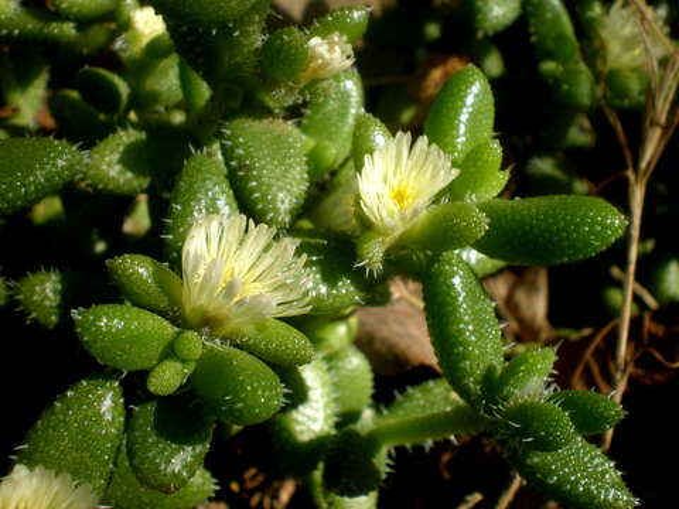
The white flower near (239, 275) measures 0.5 inches across.
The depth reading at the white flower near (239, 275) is 4.9 inches.
